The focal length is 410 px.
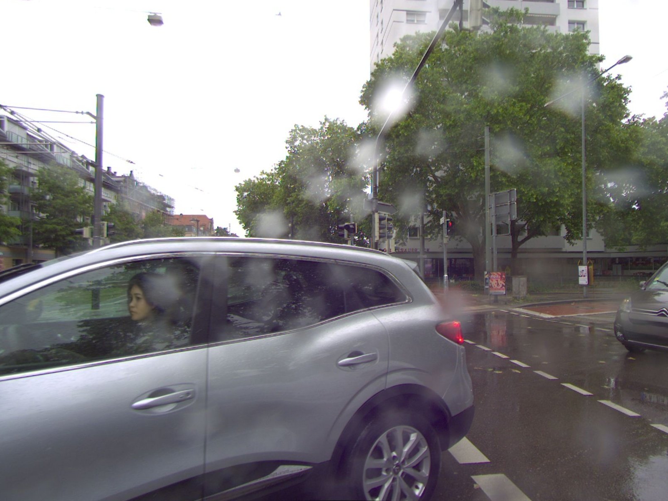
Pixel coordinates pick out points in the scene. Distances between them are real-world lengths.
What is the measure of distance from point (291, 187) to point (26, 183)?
1194 inches

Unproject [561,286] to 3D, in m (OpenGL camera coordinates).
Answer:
(17.00, -2.60, -30.38)

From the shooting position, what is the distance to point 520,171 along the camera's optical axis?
24898 mm

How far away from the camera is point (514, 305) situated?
14.9m

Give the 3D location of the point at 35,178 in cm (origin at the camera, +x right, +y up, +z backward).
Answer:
(-3697, 855, -5160)

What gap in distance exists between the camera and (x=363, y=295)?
2.44 meters

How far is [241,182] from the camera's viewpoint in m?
69.5

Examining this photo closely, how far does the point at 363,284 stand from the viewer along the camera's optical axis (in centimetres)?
249

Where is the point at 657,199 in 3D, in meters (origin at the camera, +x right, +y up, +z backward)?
(30.06, 4.55, -37.66)

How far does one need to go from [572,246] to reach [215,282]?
184 feet

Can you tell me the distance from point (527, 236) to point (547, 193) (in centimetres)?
2752

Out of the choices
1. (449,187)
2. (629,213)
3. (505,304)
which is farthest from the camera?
(629,213)

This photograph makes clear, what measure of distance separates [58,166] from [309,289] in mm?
67245

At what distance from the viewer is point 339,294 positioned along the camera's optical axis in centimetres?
238

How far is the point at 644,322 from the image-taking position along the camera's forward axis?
6.46 metres

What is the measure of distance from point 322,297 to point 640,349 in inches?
251

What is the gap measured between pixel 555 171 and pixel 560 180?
44.3 inches

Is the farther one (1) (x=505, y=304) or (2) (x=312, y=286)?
(1) (x=505, y=304)

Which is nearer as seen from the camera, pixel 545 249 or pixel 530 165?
pixel 530 165

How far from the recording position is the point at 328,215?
176 ft

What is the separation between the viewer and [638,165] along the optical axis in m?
35.2

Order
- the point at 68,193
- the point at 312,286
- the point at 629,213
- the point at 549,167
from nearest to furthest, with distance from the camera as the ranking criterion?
the point at 312,286, the point at 549,167, the point at 629,213, the point at 68,193
